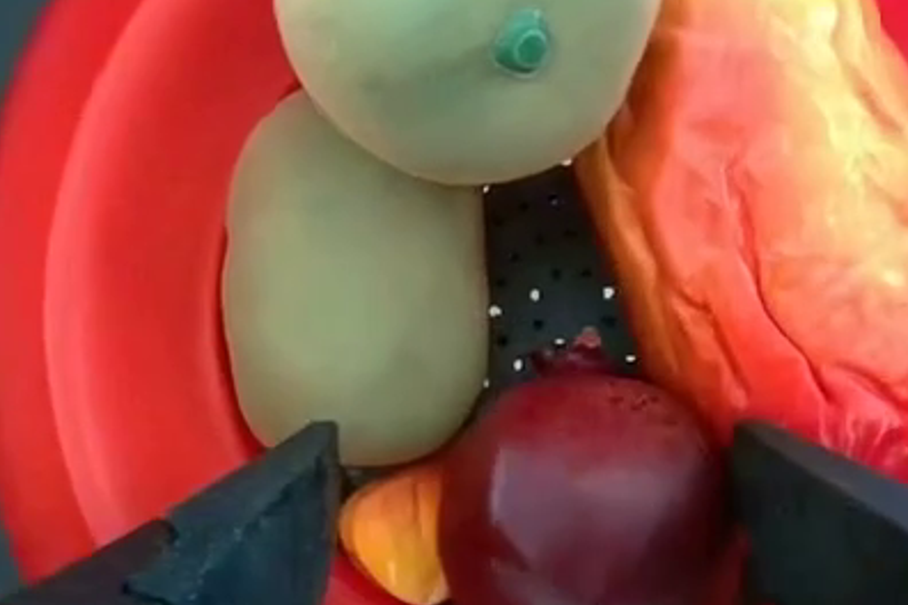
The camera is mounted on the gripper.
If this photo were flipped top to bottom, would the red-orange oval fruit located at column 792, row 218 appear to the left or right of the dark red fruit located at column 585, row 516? right
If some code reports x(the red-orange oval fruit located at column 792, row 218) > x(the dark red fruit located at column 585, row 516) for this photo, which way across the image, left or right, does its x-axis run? right
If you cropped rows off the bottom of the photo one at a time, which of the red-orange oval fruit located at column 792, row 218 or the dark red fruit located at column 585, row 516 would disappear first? the dark red fruit
